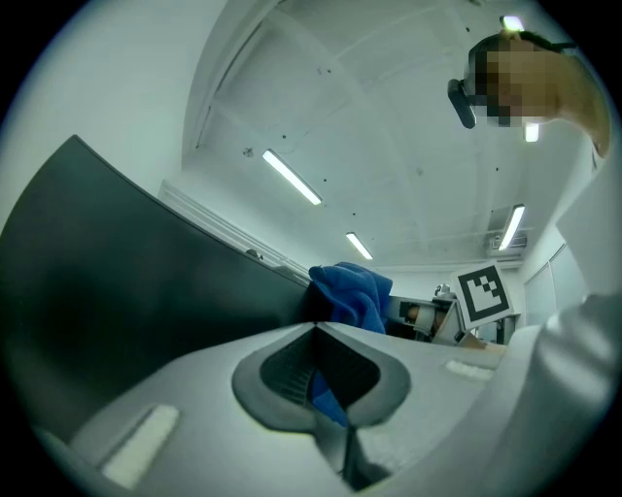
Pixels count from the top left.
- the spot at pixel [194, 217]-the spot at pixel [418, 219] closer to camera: spot at pixel [194, 217]
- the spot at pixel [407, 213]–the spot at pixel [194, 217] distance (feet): 13.5
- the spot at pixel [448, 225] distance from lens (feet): 7.8
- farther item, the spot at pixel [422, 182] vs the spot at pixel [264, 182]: spot at pixel [264, 182]
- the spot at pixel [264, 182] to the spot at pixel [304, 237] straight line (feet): 5.5
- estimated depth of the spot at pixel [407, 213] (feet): 8.6
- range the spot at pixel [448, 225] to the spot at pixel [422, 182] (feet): 4.1
